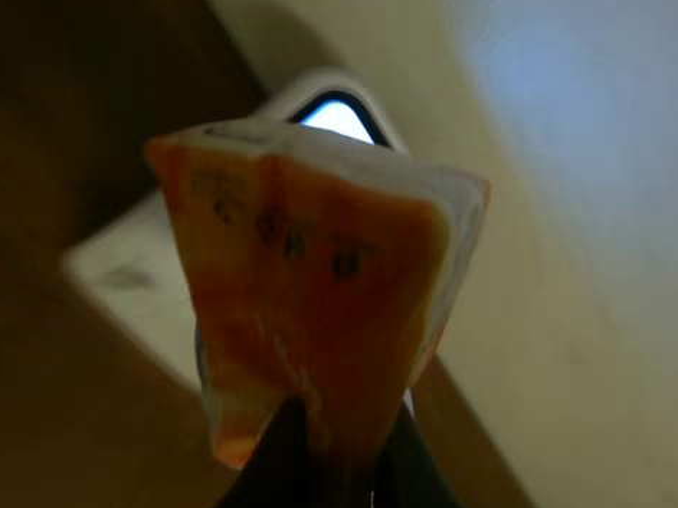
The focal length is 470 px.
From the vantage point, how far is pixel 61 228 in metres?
0.191

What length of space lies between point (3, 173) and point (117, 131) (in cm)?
4.9

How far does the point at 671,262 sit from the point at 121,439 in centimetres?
25.1

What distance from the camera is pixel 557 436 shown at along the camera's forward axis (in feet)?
1.100

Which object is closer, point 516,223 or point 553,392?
point 516,223

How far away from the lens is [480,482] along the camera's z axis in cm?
36.8

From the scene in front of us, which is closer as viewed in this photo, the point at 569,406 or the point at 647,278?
the point at 647,278

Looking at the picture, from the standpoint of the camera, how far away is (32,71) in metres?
0.190

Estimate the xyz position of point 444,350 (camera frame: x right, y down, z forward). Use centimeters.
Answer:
(7.7, 7.1, 34.5)

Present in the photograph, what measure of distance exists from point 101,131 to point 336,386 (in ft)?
0.602

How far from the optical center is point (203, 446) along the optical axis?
0.727 feet

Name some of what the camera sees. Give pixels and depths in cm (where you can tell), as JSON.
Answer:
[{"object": "lit window", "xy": [339, 117]}, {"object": "white scanner", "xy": [133, 262], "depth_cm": 15.9}, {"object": "orange packet", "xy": [310, 284], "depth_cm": 7.6}]

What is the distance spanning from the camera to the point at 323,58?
0.237 meters

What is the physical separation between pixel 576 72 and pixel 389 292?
0.506ft

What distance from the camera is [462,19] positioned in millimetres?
188

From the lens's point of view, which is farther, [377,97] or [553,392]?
[553,392]

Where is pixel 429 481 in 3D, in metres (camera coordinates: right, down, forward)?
(0.012, 0.030, 0.061)

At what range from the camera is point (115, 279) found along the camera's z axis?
0.169 m
